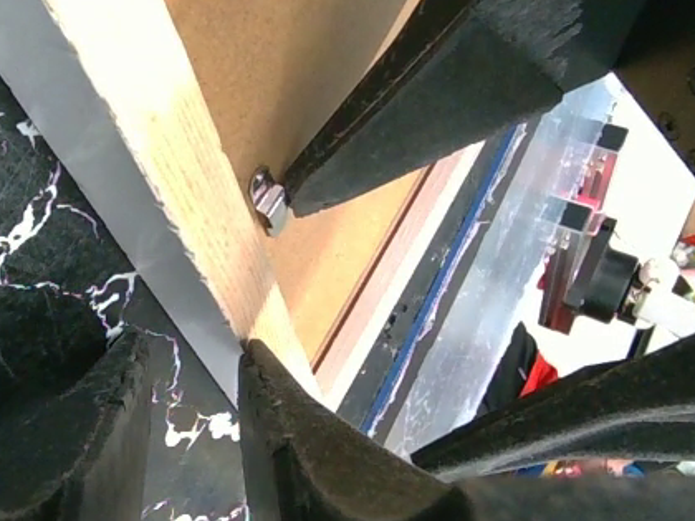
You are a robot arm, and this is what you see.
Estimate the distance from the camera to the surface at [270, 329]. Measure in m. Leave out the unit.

0.162

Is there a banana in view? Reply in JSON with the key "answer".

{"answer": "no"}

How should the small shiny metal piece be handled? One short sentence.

Grip it gently and avoid scraping the wood around it.

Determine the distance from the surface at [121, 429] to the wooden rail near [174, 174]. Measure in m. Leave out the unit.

0.038

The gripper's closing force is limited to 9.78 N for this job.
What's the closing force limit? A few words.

9.78 N

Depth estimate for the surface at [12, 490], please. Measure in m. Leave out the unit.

0.066

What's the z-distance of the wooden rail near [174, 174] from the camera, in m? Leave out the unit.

0.100

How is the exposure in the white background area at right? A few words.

Bright and overexposed

